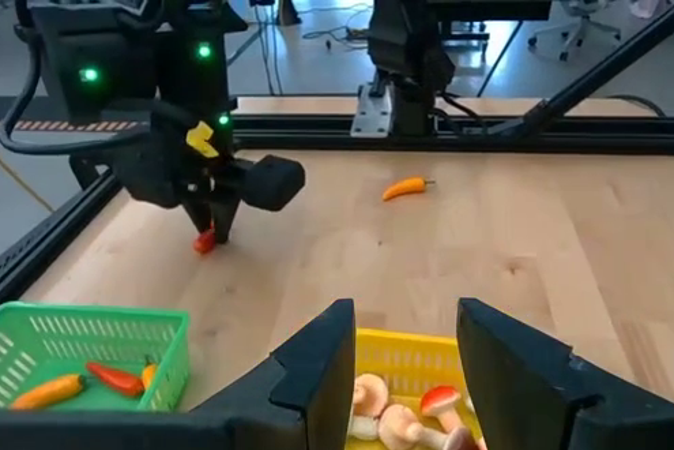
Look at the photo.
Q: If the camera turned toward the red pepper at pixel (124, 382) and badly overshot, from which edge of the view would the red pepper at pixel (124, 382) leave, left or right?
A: right
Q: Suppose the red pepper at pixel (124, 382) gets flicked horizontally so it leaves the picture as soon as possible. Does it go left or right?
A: left
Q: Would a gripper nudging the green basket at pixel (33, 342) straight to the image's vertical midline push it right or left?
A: right
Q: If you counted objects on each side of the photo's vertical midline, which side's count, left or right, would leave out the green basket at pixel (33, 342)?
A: right
